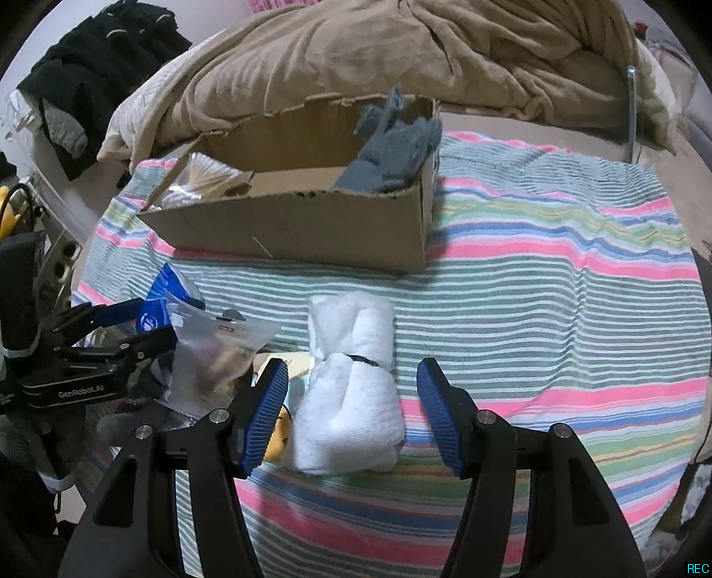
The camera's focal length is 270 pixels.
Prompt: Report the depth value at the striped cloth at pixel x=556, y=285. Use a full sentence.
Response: The distance between the lens and the striped cloth at pixel x=556, y=285 is 12.8 centimeters.

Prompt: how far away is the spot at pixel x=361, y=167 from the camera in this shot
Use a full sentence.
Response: The image puts the spot at pixel x=361, y=167 at a depth of 16.6 centimeters.

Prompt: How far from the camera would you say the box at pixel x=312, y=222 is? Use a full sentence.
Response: The z-distance from the camera to the box at pixel x=312, y=222 is 14.3 centimeters.

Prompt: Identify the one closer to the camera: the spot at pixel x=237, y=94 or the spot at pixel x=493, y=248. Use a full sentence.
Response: Comparing how far the spot at pixel x=237, y=94 and the spot at pixel x=493, y=248 are from the camera, the nearer is the spot at pixel x=493, y=248.

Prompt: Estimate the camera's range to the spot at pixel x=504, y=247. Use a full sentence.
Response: From the lens, the spot at pixel x=504, y=247 is about 14.8 centimeters away.

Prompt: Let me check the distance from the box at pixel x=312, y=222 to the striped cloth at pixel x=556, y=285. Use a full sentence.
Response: A straight line from the box at pixel x=312, y=222 to the striped cloth at pixel x=556, y=285 would be 14.6 centimeters long.

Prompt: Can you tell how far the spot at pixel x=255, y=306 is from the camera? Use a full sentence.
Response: Measured from the camera, the spot at pixel x=255, y=306 is 18.0 centimeters away.

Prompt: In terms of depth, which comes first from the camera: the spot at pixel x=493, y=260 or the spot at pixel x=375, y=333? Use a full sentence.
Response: The spot at pixel x=493, y=260 and the spot at pixel x=375, y=333 differ in depth, and the closer of them is the spot at pixel x=375, y=333.

